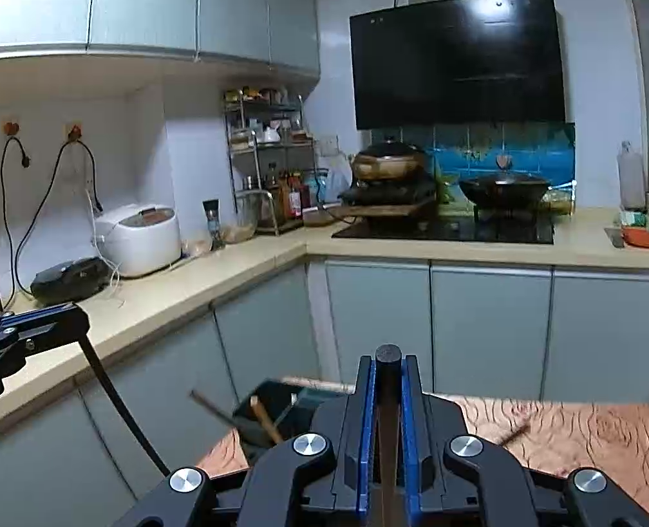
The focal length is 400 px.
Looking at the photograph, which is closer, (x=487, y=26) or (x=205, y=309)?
(x=205, y=309)

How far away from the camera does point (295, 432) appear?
37.9 centimetres

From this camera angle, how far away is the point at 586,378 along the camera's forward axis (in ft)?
3.218

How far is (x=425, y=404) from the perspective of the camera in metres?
0.093

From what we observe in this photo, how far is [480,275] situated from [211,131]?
1125mm

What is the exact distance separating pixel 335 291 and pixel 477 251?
1.663ft

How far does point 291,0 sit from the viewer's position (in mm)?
1489

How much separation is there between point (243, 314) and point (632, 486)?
1016 mm

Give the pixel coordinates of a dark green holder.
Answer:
[279,411]

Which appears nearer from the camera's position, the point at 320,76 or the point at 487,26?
the point at 487,26

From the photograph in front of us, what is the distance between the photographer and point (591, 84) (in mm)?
1164

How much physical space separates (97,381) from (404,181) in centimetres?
114.6

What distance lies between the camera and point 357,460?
0.075 meters

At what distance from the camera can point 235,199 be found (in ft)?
5.260

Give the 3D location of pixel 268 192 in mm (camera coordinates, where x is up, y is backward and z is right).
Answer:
(269, -1494, -216)

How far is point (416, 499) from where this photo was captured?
64 millimetres

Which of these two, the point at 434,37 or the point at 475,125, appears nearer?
the point at 434,37

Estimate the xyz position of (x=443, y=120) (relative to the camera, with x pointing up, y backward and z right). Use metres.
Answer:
(0.562, -1.419, 0.445)
